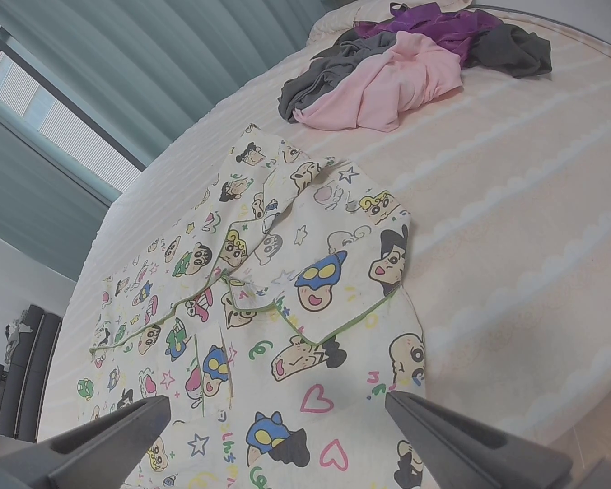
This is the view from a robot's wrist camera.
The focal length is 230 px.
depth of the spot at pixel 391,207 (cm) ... 21.4
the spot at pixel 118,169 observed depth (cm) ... 143.6
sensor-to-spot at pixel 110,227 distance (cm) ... 86.8
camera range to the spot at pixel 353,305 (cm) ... 17.5
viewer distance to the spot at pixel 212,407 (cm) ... 17.1
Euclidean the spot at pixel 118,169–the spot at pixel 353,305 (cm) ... 203.5
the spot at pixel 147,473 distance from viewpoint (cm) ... 14.2
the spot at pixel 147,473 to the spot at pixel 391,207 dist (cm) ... 38.5
